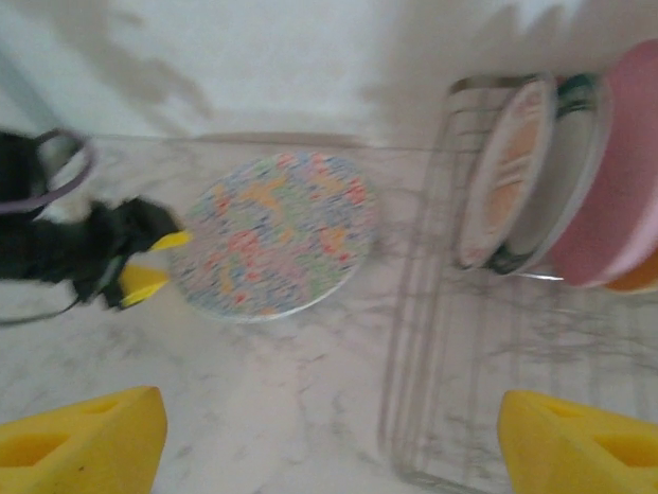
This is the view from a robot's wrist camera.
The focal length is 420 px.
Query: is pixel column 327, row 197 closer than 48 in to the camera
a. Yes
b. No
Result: a.
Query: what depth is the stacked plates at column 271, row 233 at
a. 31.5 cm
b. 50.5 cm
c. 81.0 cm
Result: b.
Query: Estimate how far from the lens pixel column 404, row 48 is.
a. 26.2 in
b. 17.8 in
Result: b.
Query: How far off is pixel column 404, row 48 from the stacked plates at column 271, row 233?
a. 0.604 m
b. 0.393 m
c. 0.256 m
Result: c.
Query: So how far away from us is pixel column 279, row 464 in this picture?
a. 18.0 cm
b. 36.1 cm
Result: b.
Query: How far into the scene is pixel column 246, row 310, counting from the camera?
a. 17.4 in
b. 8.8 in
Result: a.
